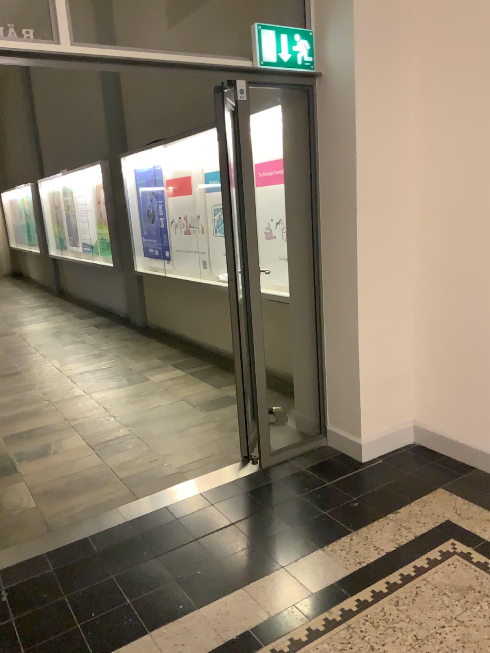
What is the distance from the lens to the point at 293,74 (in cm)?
284

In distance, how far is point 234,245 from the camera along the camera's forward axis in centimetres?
290

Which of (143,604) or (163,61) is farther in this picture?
(163,61)

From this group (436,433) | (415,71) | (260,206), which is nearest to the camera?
(415,71)

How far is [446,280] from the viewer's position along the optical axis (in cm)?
295

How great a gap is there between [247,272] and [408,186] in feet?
3.47

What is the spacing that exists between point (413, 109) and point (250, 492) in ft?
7.39

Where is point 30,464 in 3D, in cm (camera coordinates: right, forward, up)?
(-134, 336, -91)

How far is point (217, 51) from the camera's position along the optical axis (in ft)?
15.5

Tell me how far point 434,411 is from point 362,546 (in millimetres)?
1121

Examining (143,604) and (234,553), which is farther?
(234,553)

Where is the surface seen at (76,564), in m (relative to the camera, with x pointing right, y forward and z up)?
(-0.74, 2.36, -1.07)

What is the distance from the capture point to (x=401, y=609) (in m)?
1.98

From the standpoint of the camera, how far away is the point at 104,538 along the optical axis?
8.30 ft

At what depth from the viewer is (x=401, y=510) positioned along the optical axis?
259 centimetres

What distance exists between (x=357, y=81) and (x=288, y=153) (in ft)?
2.05

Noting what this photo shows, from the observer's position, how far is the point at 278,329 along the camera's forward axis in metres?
4.46

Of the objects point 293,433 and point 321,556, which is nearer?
point 321,556

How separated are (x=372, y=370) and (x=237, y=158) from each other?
4.62 feet

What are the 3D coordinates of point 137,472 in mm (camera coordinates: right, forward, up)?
(-625, 3158, -899)

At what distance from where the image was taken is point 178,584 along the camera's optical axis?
7.18 feet

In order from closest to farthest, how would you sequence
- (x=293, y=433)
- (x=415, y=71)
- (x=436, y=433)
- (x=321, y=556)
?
(x=321, y=556), (x=415, y=71), (x=436, y=433), (x=293, y=433)

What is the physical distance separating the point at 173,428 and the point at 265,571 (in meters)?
1.66
